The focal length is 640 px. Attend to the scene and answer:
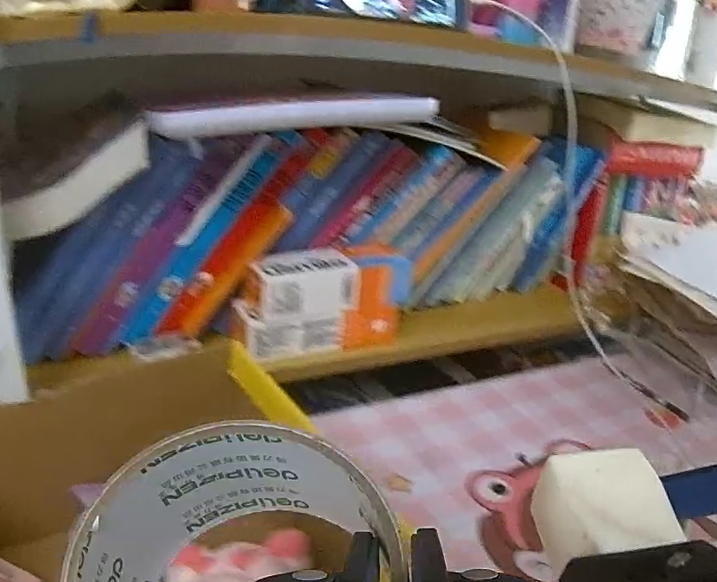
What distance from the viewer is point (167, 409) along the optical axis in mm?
413

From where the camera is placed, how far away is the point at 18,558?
0.367 m

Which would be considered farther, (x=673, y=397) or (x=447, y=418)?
(x=673, y=397)

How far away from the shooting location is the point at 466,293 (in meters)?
0.711

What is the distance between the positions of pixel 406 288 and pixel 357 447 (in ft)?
0.521

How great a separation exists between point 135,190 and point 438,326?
328mm

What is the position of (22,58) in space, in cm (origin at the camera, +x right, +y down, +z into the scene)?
(-27.5, -20.0, 45.6)

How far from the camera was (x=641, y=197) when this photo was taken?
83.3 centimetres

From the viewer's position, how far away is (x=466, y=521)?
45.0 cm

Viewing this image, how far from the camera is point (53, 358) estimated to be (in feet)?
1.712

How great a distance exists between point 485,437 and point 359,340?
0.476 ft

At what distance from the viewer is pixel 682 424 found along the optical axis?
596 millimetres

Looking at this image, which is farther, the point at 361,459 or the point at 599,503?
the point at 361,459

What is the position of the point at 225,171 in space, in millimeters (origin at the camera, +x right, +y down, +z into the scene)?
(-114, -104, 538)

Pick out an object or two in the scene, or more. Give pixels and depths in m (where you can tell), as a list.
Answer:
- clear tape roll (227, 502)
- bookshelf (401, 45)
- block (598, 506): 0.201 m

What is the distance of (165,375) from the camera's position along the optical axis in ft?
1.324

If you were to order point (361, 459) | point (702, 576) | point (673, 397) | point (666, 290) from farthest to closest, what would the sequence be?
point (666, 290) > point (673, 397) > point (361, 459) > point (702, 576)

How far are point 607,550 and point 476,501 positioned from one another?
29.8cm
